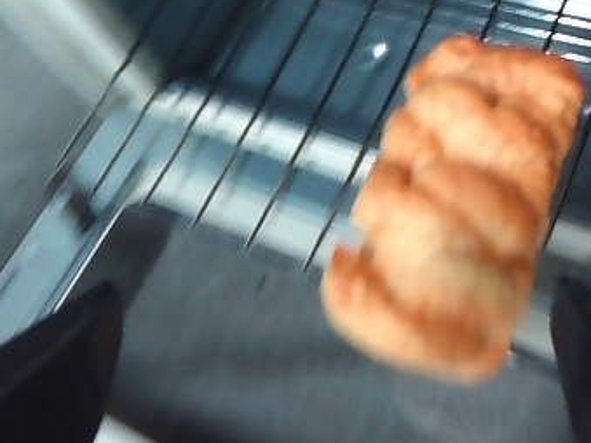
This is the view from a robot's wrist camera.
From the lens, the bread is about 8.4 inches away.
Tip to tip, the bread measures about 3.9 inches.
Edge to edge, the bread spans 2.0 inches.
